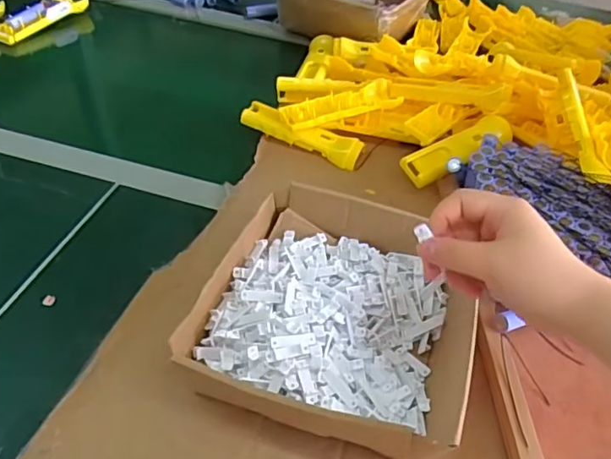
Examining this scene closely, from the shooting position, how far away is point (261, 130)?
71.7 centimetres

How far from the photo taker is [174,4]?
1004 millimetres

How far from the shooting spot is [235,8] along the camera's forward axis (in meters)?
1.005

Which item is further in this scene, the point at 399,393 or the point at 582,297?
the point at 399,393

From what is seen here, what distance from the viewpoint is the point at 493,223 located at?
1.219 feet

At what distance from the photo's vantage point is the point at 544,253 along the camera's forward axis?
0.346 metres

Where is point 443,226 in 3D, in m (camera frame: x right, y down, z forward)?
(0.097, -0.002, 0.381)

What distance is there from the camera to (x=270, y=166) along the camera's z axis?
690mm

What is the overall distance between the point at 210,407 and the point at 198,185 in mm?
287

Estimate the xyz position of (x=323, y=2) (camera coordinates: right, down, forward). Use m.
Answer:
(0.029, -0.358, 0.871)

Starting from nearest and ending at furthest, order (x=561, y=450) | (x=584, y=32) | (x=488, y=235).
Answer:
(x=488, y=235) < (x=561, y=450) < (x=584, y=32)

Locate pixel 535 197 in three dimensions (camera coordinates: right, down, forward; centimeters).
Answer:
(23.6, -3.3, 54.6)

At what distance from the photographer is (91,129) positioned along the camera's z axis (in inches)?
48.17

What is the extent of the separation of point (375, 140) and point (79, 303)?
405mm

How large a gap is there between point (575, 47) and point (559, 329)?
738mm

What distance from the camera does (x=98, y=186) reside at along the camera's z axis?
2.144 ft

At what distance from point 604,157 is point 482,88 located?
186 mm

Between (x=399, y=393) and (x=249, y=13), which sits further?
(x=249, y=13)

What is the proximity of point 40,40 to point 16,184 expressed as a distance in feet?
1.285

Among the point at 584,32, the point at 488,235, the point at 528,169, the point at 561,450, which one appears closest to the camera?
the point at 488,235

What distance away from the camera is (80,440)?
446 millimetres

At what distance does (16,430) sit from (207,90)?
28.13 inches

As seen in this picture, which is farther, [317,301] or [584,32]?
[584,32]
